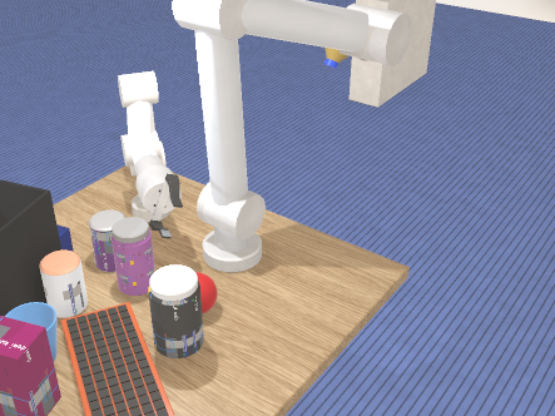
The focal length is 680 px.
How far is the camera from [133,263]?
1.263 meters

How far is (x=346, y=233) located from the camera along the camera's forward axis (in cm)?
267.4

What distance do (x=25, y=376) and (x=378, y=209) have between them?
2.010 meters

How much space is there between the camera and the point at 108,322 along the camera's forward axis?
1.226 metres

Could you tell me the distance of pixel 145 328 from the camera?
1237 millimetres

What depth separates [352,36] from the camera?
118.9cm

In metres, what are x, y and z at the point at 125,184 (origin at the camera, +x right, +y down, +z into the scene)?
(-0.376, -0.057, 1.664)

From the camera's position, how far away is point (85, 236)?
58.19 inches

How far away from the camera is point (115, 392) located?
1087 millimetres

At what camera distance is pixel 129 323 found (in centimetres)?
122.4

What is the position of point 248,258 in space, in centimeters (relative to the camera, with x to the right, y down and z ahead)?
(-5.8, 10.2, 137.0)

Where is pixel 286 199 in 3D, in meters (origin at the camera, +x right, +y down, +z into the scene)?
(0.037, -0.035, 2.876)

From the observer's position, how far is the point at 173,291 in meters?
1.102

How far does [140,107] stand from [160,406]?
629 millimetres
